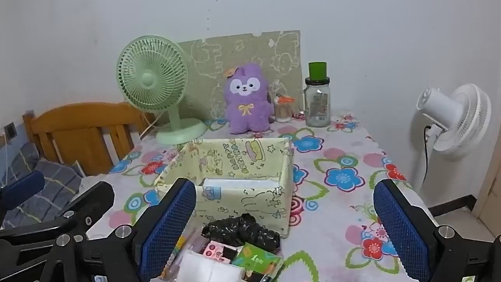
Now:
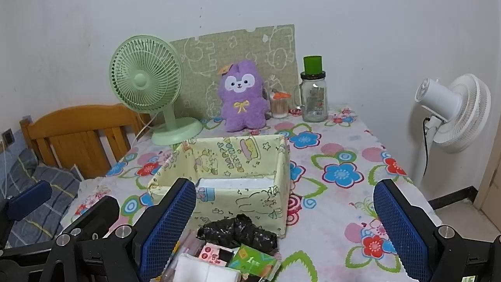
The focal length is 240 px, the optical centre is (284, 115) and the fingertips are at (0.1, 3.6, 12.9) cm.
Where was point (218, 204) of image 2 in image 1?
[223, 202]
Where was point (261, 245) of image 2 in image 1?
[265, 243]
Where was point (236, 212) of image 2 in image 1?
[241, 211]
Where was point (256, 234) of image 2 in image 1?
[260, 233]
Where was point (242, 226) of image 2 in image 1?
[247, 225]
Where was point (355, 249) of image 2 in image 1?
[355, 251]
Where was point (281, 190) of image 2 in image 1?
[286, 191]
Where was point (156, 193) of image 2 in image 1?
[162, 190]
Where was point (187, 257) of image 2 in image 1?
[192, 253]
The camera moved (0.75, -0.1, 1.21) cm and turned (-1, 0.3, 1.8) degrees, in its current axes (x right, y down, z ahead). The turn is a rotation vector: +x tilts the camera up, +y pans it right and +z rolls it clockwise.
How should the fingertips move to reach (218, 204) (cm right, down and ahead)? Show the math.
In image 1: (223, 202)
Lens distortion: small
Corrected for the turn = (223, 202) rotated by (1, -0.3, -1.8) degrees = (225, 199)
Parallax in x = 225 − 218 = 7 px, too small to triangulate
Depth by eye ≈ 29.1 cm
Right of the camera ≈ -8.7 cm
Down from the camera ≈ 11.6 cm
Offset = (right, down, depth) − fingertips = (-8.7, 11.6, 29.1) − (0.1, 3.6, 12.9) = (-8.8, 8.0, 16.2) cm
Between the fingers? no
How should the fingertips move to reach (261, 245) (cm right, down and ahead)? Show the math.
In image 1: (265, 243)
Lens distortion: too large to triangulate
Depth by eye ≈ 26.5 cm
Right of the camera ≈ -2.9 cm
Down from the camera ≈ 16.0 cm
Offset = (right, down, depth) − fingertips = (-2.9, 16.0, 26.5) − (0.1, 3.6, 12.9) = (-3.0, 12.4, 13.6) cm
Between the fingers? no
